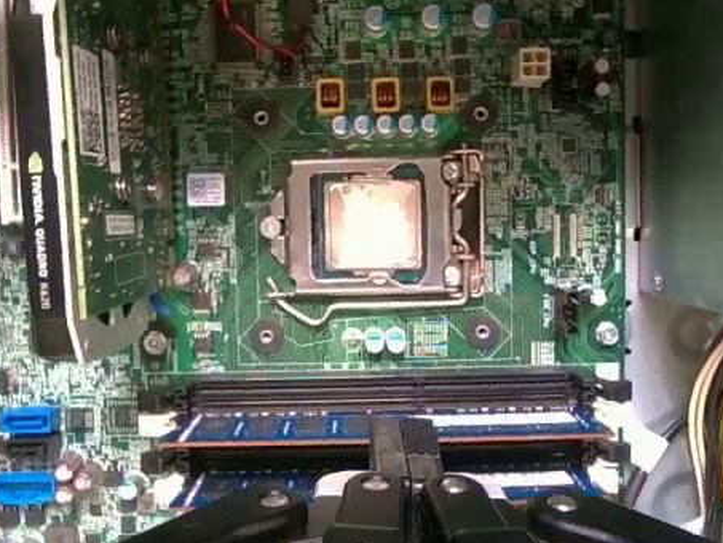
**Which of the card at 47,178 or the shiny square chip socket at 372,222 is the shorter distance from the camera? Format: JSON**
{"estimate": "card"}

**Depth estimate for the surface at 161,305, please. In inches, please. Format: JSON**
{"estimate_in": 8.6}

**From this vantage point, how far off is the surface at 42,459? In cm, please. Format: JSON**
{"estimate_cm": 22.1}

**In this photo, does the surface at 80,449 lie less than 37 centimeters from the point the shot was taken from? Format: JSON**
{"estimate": true}

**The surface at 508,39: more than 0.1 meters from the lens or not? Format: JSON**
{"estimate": true}

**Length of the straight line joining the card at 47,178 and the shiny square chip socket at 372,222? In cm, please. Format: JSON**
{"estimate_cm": 10.3}

